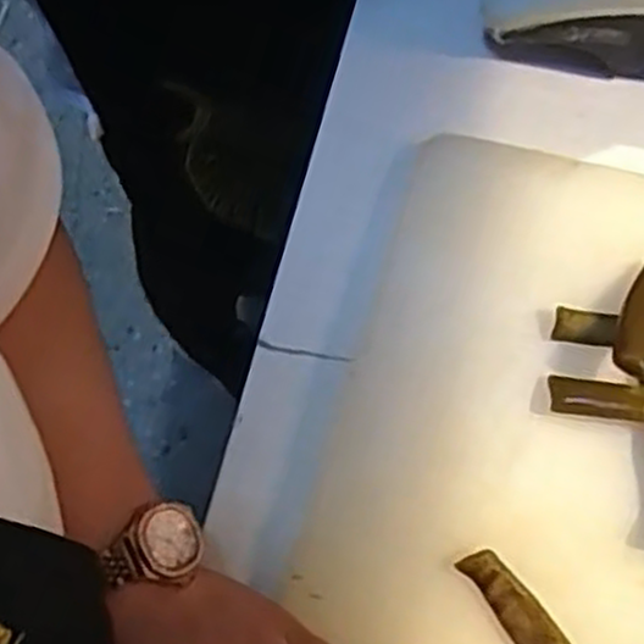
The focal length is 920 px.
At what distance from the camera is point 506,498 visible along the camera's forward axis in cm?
39.9

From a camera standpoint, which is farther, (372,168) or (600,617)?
(372,168)

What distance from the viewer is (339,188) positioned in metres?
0.48

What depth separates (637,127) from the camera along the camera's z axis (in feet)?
1.63

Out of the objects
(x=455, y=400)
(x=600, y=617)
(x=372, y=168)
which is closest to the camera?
(x=600, y=617)

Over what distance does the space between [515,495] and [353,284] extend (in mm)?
133

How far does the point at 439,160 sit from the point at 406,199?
2.8 centimetres

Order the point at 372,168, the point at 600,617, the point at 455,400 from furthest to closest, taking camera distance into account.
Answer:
the point at 372,168 > the point at 455,400 > the point at 600,617

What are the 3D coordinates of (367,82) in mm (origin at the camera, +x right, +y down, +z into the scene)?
(26, -133, 515)

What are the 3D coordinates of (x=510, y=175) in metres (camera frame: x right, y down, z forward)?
(0.096, -0.074, 0.467)

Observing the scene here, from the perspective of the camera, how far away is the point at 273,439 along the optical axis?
435mm

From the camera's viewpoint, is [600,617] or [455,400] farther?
[455,400]

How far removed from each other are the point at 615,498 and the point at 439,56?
263 mm

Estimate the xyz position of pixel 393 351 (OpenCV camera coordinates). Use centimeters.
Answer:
(3.5, 1.5, 44.1)

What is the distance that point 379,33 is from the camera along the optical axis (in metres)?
0.53

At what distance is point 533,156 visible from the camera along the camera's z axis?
47.2 centimetres

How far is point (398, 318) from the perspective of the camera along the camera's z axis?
0.45 meters

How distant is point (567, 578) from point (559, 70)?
28.0 cm

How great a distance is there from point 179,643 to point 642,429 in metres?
0.21

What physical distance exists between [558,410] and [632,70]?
0.689 feet

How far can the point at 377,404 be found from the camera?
430 millimetres

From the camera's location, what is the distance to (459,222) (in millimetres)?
459
